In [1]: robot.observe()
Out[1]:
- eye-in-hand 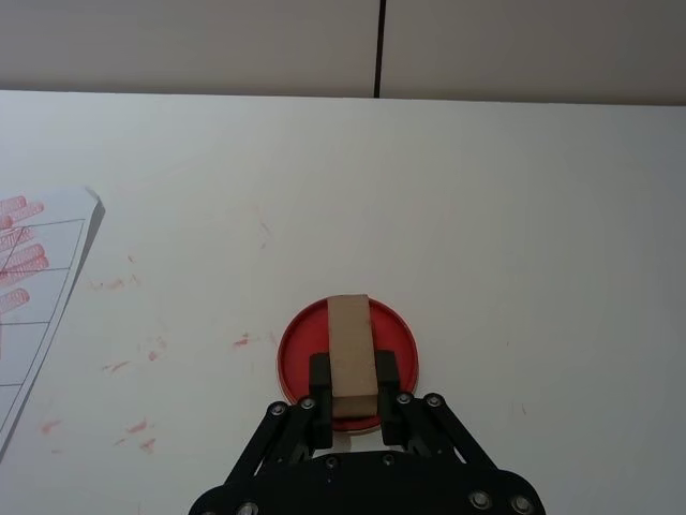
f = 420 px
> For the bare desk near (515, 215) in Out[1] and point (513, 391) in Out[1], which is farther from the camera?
The bare desk near (515, 215) in Out[1]
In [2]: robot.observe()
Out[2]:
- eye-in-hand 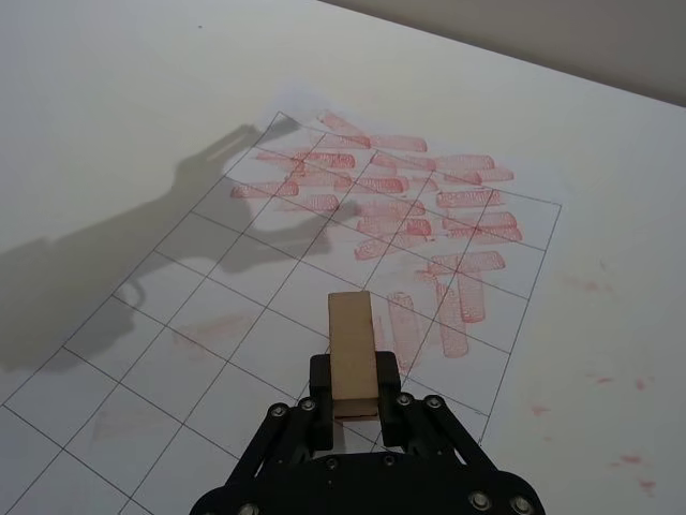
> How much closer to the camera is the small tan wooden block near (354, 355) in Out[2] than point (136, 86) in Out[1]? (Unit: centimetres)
17.7 centimetres
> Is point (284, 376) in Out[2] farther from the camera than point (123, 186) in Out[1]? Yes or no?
No
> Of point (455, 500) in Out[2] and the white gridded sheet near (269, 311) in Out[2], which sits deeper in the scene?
The white gridded sheet near (269, 311) in Out[2]
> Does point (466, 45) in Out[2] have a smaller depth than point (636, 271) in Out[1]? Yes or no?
No
